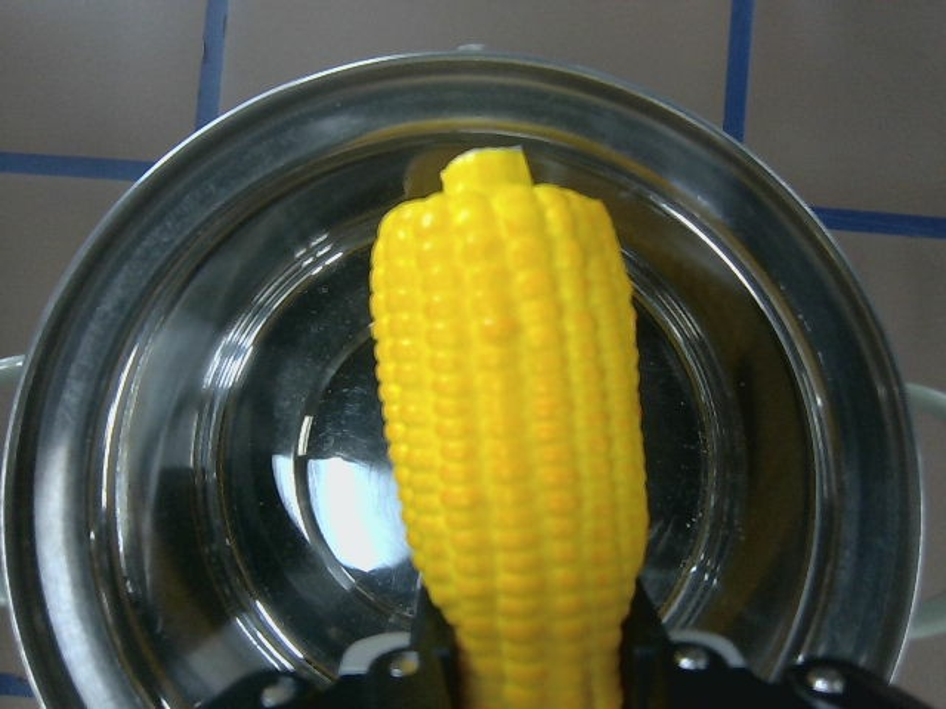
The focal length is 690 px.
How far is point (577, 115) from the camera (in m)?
0.19
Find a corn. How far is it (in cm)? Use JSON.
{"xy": [504, 313], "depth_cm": 12.9}
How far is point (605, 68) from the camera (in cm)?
31.4
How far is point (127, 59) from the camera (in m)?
0.32
